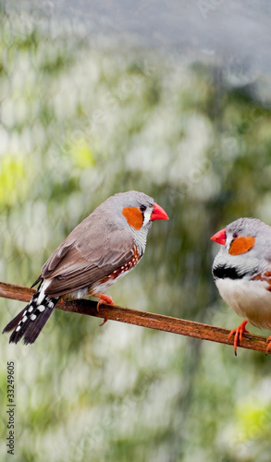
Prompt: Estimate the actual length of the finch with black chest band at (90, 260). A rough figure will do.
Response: 0.10 m

